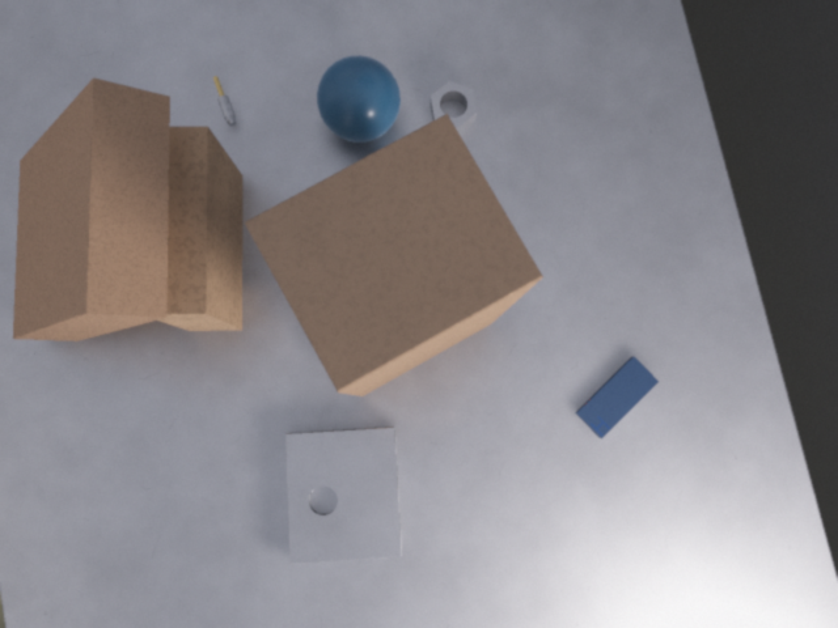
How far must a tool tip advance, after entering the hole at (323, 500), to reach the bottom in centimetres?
0.8 centimetres
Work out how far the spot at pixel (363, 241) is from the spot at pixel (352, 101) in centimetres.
20.4 centimetres
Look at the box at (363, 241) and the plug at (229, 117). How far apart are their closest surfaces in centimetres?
13.7 centimetres
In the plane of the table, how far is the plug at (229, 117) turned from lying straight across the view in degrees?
69°
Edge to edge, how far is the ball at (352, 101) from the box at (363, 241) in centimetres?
6.8 centimetres
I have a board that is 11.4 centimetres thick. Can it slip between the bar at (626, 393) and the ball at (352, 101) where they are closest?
yes
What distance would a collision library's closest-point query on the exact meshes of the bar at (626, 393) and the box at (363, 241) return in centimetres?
9.0 centimetres
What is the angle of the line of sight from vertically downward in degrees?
7°
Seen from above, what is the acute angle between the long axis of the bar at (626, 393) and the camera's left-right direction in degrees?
44°
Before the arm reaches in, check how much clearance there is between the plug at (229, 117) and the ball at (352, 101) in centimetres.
6.8 centimetres
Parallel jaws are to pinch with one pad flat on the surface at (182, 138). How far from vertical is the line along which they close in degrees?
0°
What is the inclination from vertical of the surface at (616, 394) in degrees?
90°
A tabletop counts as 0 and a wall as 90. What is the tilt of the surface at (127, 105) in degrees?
38°
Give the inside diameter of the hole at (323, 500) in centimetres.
2.0 centimetres
